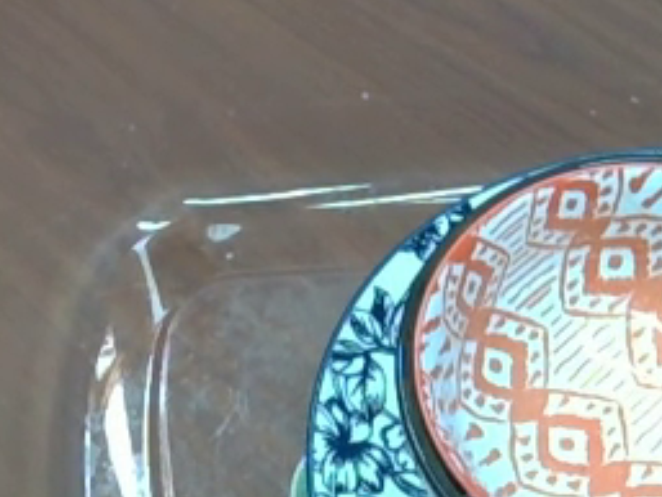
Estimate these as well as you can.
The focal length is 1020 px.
* **distance from camera to the point at (549, 78) (centimeters):** 49
* **the point at (555, 171) camera distance (centimeters):** 30
* **the point at (462, 150) distance to camera (centimeters):** 47
